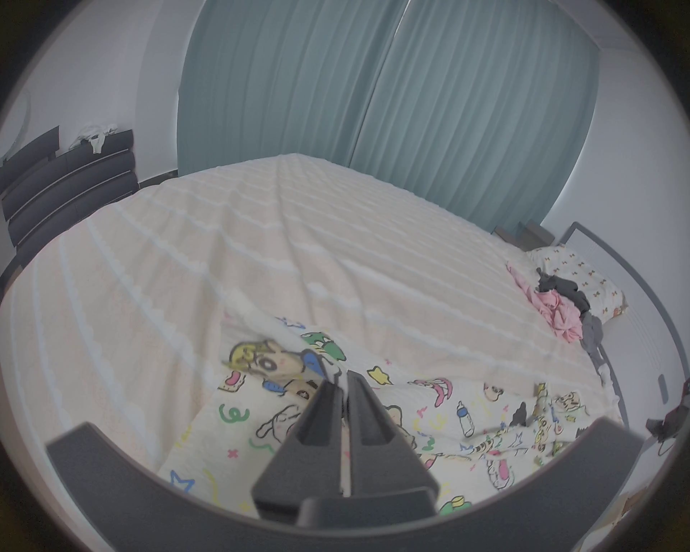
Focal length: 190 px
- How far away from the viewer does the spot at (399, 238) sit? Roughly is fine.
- It's 0.44 m away.
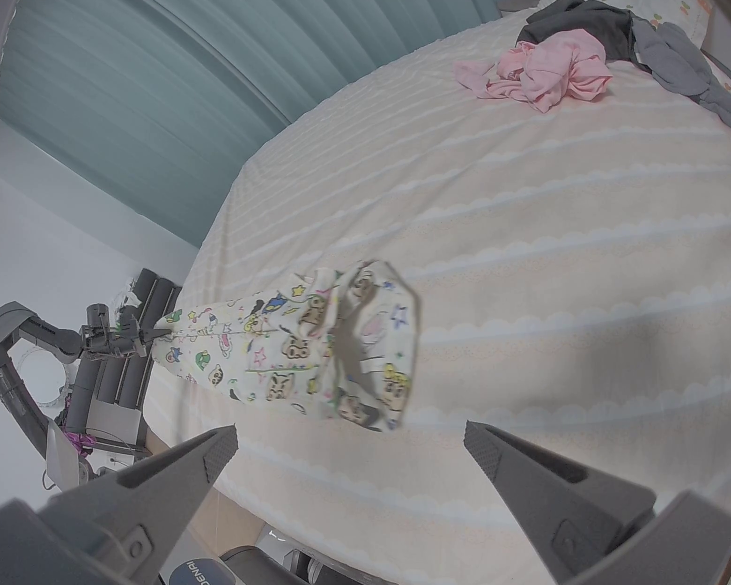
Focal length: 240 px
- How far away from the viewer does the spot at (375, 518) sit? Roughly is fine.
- It's 0.17 m away.
